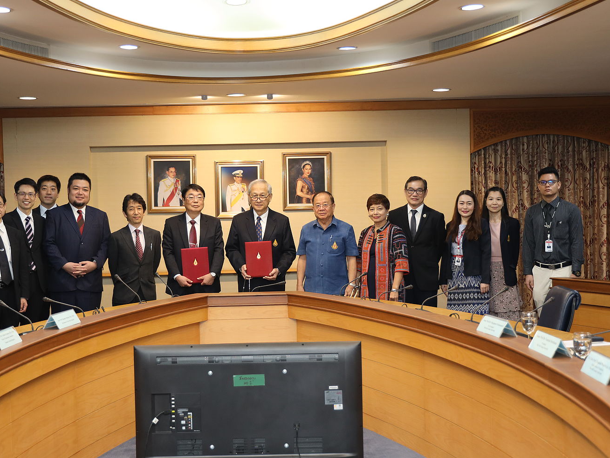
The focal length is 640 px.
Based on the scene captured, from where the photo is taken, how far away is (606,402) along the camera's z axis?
1723 mm

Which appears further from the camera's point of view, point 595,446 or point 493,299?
point 493,299

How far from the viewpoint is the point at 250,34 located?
18.8 feet

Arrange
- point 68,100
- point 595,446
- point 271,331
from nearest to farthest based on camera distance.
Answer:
point 595,446, point 271,331, point 68,100

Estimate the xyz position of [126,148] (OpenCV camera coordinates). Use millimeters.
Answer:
(-2064, -930, 7258)

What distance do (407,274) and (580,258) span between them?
1.54m

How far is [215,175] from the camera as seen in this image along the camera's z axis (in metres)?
7.28

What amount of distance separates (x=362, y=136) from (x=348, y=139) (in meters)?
0.16

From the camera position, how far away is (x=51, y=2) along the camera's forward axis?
4.04 metres

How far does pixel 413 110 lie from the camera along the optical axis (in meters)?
7.30

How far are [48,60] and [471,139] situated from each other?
4587 millimetres

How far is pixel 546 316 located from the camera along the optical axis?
3309mm

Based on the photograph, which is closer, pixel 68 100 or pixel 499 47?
pixel 499 47

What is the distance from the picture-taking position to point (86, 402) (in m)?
2.95

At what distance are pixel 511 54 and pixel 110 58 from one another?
134 inches

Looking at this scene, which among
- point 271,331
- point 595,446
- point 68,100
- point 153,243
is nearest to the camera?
point 595,446

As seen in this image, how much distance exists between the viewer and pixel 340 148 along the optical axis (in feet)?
24.2

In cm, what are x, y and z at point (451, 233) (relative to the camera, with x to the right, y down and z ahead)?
(113, 4, 497)

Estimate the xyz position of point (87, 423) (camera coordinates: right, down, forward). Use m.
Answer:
(-1.02, 0.91, 2.93)

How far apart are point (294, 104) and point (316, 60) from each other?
141cm

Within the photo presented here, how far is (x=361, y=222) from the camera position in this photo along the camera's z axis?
7381mm

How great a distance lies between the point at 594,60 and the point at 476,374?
392cm

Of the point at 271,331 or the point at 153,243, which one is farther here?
the point at 153,243
